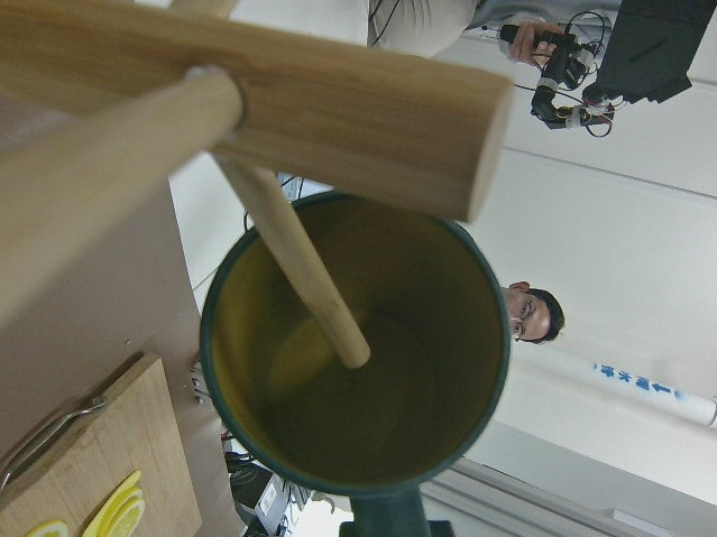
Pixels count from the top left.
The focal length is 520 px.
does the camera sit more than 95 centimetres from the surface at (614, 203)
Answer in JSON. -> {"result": true}
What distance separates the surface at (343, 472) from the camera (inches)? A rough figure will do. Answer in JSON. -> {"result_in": 6}
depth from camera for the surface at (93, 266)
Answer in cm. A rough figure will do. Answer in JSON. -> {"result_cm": 40}
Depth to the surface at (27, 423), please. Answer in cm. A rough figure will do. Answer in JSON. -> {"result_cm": 38}
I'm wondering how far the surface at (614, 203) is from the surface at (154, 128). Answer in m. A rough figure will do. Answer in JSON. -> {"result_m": 2.52}
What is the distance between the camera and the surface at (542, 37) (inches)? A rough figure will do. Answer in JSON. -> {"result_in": 41}
